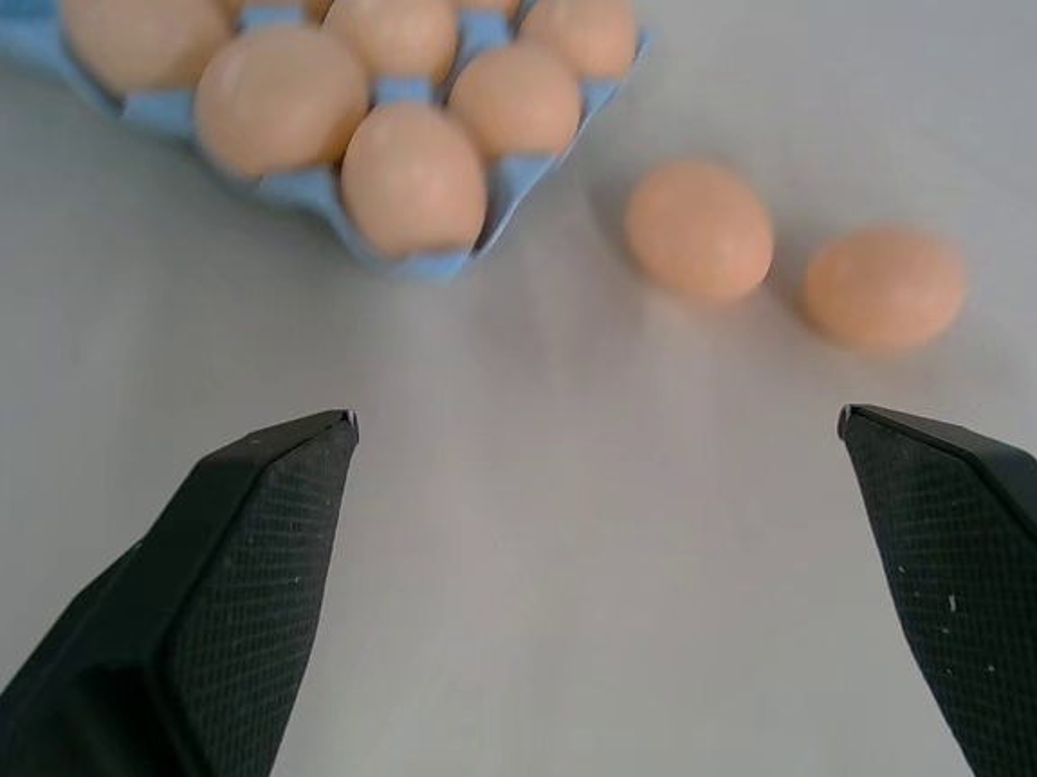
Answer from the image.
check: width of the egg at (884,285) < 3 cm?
No
